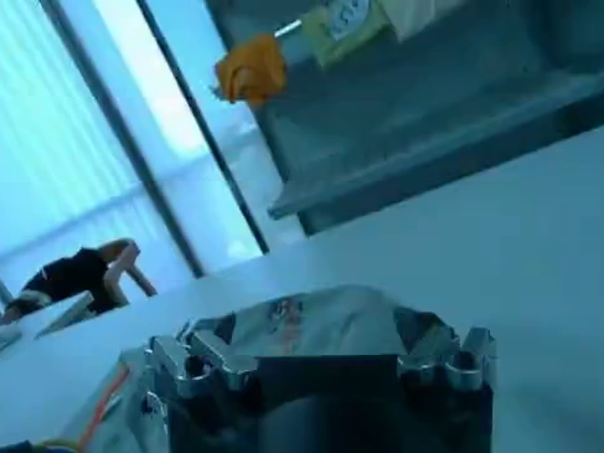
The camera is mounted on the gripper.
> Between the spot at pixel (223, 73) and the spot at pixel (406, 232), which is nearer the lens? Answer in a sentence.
That's the spot at pixel (406, 232).
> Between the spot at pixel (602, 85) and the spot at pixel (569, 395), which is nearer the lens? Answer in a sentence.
That's the spot at pixel (569, 395).
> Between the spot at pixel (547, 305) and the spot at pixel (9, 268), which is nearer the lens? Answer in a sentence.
That's the spot at pixel (547, 305).
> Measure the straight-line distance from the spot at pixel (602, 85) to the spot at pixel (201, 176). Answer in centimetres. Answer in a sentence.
The distance is about 148.7 cm.
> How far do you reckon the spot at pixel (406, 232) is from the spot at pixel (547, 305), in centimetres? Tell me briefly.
About 21.9 cm, straight-line.
